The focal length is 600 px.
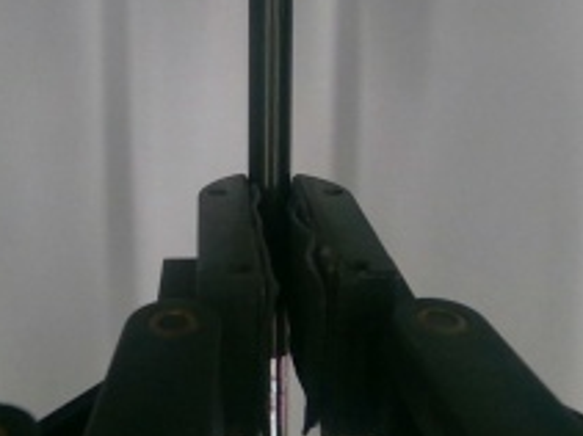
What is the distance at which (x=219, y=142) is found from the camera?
186 millimetres

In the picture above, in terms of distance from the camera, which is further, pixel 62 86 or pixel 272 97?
pixel 62 86

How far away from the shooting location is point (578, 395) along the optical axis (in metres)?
0.211

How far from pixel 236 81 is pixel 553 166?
10.3 cm

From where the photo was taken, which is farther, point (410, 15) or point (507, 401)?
point (410, 15)

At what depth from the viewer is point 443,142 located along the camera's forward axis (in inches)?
7.60

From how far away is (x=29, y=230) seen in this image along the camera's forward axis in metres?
0.185

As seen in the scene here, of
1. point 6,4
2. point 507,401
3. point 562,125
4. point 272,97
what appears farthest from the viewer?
point 562,125

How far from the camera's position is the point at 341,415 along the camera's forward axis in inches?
3.02

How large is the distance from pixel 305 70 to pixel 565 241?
0.099m

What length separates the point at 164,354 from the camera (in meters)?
0.061

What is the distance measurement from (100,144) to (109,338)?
2.49 inches

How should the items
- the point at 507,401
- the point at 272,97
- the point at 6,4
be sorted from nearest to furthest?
the point at 507,401, the point at 272,97, the point at 6,4

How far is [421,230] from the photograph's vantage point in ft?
0.646

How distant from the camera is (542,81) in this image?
0.193 metres

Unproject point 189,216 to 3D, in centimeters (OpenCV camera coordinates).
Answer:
(-3.3, -0.1, 18.9)

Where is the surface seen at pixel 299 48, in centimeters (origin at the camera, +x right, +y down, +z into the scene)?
(0.2, -5.2, 18.4)

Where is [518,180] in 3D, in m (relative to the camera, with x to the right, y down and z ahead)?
(0.070, -0.012, 0.197)

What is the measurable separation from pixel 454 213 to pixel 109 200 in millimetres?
109

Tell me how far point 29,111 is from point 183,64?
0.167 ft

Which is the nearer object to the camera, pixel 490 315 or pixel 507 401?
pixel 507 401

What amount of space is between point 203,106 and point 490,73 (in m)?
0.089

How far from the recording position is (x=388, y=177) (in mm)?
193
